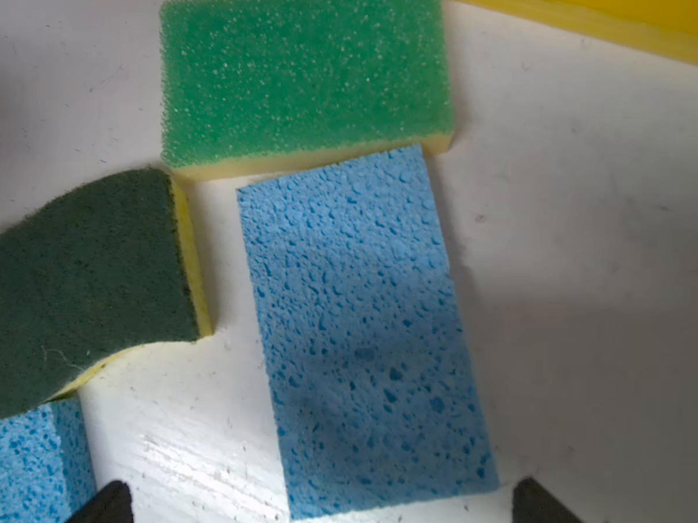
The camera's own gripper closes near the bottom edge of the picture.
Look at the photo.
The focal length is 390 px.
<question>Looking at the wrist camera feed, what's the up/down separation between the green sponge at (x=307, y=64) and the gripper's pointing line?</question>
<answer>0.087 metres up</answer>
<question>How much do the fingers need to go left or right to get in line with the blue sponge at (x=369, y=367)?</question>
<answer>0.018 metres to the right</answer>
<question>how far ahead of the gripper tips is the green sponge at (x=307, y=64) along its axis</question>
<answer>0.110 metres</answer>
